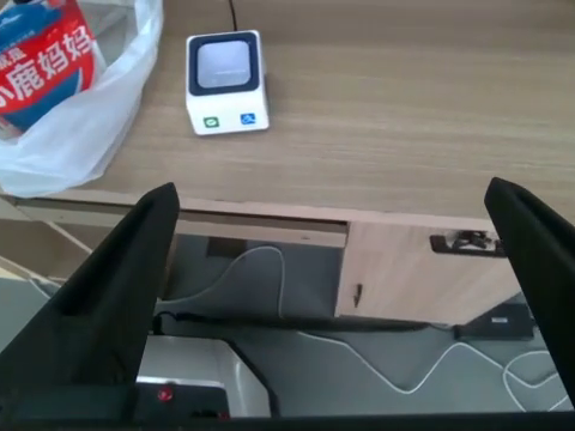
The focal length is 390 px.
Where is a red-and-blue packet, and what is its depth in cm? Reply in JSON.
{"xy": [23, 72], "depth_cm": 40.1}
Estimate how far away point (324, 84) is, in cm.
50.9
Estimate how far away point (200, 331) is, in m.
1.029
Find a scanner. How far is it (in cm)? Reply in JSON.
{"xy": [229, 117], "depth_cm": 45.9}
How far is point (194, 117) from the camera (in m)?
0.455
